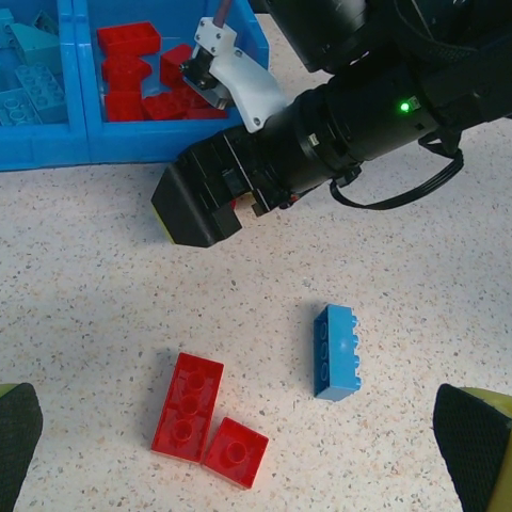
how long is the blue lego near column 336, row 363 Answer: 2.7 inches.
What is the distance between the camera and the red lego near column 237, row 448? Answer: 10.1 inches.
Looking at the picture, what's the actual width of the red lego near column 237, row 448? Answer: 1.3 inches.
